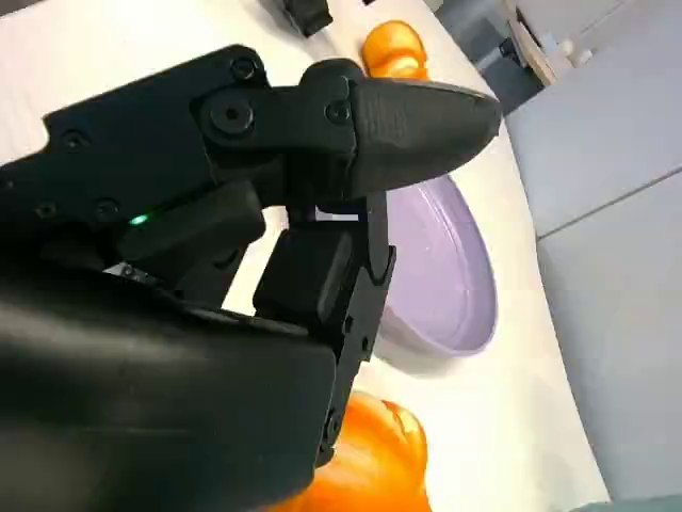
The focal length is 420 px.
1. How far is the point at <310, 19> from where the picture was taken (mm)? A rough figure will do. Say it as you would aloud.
Three hundred twenty-eight millimetres
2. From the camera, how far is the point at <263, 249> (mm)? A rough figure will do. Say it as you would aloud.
Two hundred sixteen millimetres
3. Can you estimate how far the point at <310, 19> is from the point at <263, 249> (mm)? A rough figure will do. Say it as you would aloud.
Two hundred fifteen millimetres
